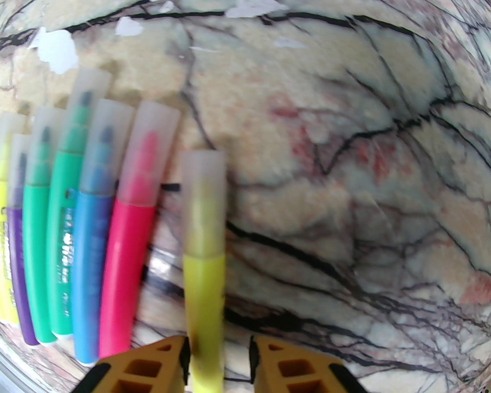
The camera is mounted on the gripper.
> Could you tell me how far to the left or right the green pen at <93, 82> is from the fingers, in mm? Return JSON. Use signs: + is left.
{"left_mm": 58}
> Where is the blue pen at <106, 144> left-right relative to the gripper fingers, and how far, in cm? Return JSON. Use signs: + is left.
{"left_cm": 4.5}
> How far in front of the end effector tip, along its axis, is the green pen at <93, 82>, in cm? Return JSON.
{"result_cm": 4.8}
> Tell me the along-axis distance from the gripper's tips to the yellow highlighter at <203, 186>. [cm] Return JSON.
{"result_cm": 1.9}
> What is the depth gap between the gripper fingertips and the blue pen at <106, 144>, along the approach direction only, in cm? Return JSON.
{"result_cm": 3.0}
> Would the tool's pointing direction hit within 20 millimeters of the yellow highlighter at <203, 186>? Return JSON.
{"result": false}
